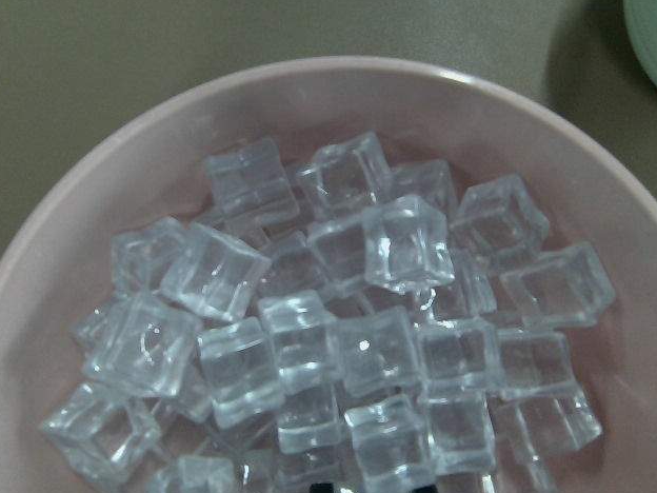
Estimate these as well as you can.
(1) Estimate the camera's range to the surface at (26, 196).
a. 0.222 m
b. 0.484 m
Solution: a. 0.222 m
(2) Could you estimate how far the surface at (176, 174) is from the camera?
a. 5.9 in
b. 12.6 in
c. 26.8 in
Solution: a. 5.9 in
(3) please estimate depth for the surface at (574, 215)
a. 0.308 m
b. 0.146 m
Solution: b. 0.146 m
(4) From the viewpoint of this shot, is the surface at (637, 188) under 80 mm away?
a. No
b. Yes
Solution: a. No
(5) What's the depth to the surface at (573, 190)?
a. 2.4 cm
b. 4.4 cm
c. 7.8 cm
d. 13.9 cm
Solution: d. 13.9 cm
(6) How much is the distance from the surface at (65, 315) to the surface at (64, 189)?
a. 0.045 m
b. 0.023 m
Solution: a. 0.045 m
